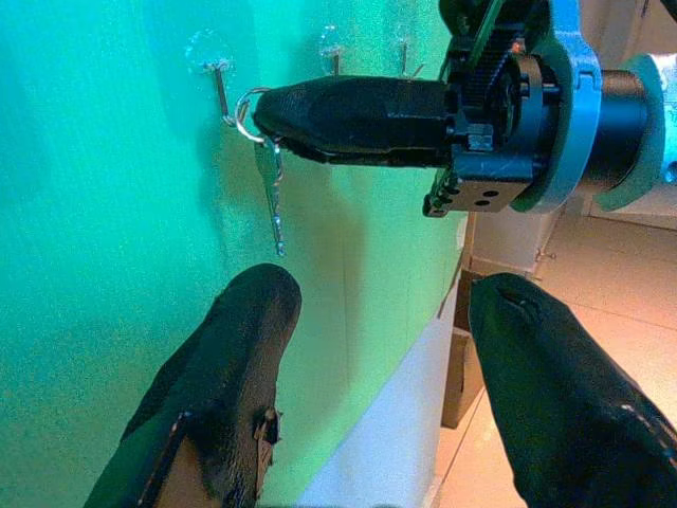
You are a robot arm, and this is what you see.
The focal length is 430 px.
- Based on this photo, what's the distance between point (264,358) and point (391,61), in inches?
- roughly 10.2 in
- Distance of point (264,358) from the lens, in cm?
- Maybe 7.7 cm.
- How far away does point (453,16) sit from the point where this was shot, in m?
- The camera is 0.180 m from point (453,16).
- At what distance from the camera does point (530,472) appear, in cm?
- Looks like 7.2 cm.
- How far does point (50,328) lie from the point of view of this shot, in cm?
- The camera is 13.4 cm from point (50,328).
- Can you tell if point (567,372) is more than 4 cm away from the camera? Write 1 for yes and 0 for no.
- 1
